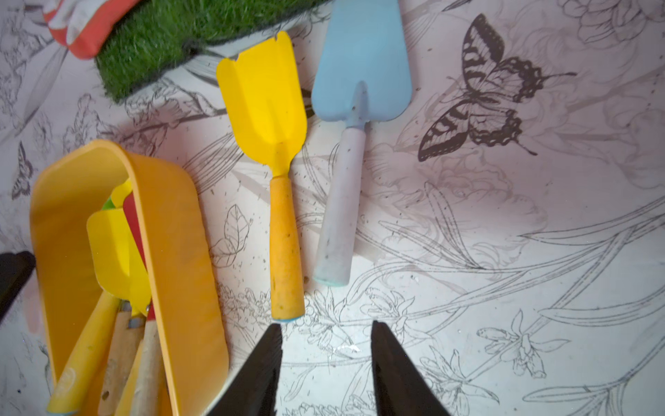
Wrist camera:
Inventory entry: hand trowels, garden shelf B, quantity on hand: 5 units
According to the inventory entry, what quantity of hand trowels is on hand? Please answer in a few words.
5 units
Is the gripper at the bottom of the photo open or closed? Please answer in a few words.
It is open
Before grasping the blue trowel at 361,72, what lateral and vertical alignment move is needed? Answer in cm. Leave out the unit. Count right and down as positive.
(+2.3, -9.2)
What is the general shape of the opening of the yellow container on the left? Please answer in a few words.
A rectangle with rounded corners
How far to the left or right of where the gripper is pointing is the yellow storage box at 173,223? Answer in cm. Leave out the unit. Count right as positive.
-13.0
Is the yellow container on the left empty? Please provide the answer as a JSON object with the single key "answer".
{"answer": "no"}
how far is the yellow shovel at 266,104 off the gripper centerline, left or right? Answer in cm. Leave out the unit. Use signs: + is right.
-5.2
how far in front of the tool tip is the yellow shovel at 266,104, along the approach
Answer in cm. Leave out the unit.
14.7
